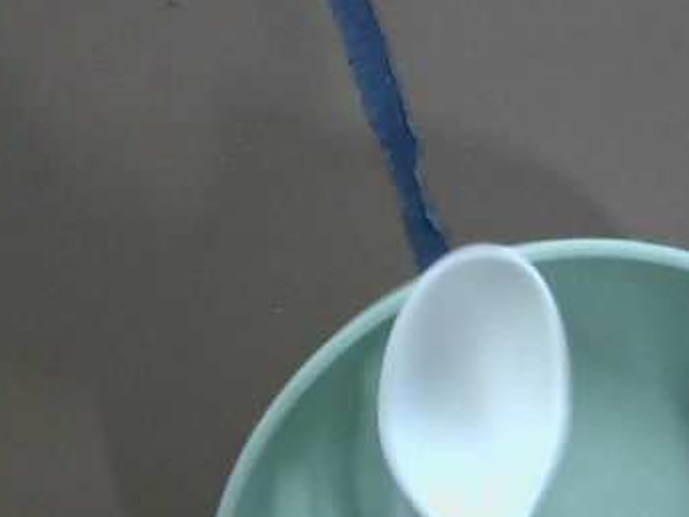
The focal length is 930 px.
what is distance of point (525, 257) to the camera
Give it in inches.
Somewhere near 7.6 inches.

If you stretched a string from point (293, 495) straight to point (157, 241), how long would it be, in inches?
roughly 2.5 inches

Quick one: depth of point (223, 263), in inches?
8.6 inches, roughly.

